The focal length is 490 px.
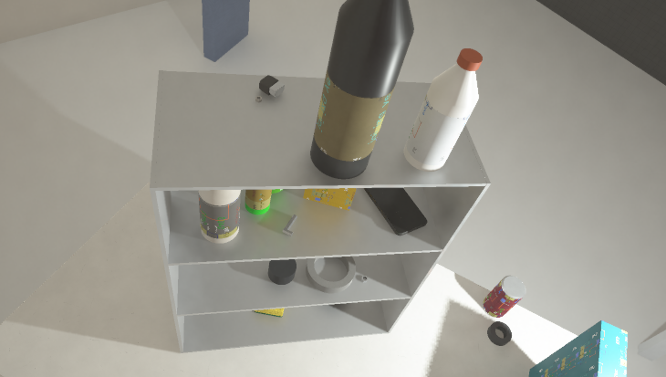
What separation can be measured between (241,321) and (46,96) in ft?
6.188

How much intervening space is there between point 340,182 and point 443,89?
0.191 metres

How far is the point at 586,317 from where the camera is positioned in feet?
7.197

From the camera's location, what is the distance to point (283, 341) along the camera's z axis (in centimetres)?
116.0

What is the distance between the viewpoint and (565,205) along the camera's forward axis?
2606 mm

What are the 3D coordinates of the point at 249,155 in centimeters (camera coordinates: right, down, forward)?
(-11.9, -4.7, 71.1)

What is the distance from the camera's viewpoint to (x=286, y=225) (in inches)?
34.52

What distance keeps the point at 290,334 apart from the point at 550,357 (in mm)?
617

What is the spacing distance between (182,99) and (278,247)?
0.946ft

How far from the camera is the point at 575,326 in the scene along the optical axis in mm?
2154

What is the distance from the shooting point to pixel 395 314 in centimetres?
116.4

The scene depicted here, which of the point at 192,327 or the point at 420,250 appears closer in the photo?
the point at 420,250

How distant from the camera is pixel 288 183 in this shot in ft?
2.271

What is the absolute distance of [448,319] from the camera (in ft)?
4.190

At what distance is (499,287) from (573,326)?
1.177 meters

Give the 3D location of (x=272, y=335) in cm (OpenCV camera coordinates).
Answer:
(-14.3, 34.7, 116.5)

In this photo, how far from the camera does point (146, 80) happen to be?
2.631 m

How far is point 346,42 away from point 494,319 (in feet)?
3.277

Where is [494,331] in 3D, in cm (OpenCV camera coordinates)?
(41.8, 37.0, 125.6)
